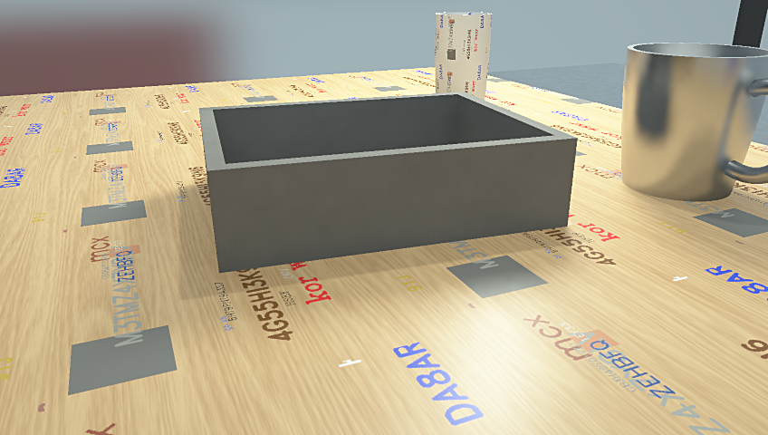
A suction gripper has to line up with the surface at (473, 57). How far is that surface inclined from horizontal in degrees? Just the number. 89
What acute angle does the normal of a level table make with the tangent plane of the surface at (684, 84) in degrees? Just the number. 3
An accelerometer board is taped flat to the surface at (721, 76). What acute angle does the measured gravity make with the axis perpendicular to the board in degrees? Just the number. 89
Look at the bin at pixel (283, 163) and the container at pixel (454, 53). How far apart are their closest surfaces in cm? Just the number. 19.3
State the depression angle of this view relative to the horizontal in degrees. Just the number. 22
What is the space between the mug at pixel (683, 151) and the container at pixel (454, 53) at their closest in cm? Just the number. 23.8
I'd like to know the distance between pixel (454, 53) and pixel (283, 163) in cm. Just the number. 39.9
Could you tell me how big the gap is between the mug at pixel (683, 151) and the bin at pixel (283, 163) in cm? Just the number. 7.0
